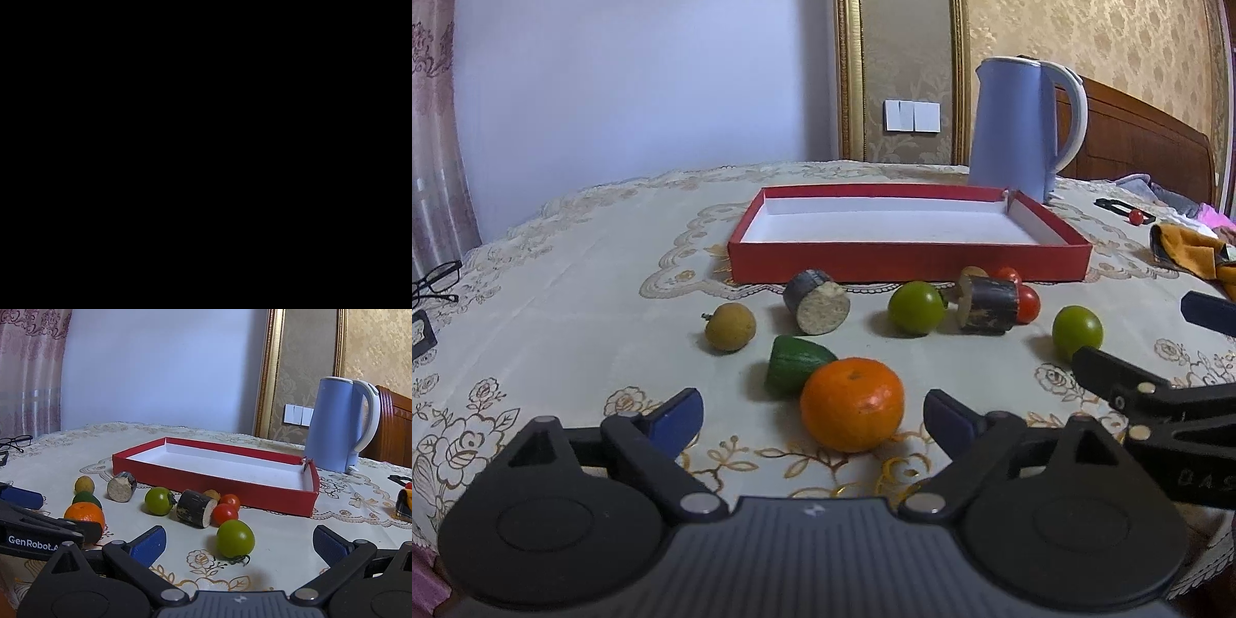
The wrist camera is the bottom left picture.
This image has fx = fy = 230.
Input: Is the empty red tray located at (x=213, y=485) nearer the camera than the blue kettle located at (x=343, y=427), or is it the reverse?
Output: The empty red tray.
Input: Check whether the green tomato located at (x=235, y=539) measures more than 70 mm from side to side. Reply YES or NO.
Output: NO.
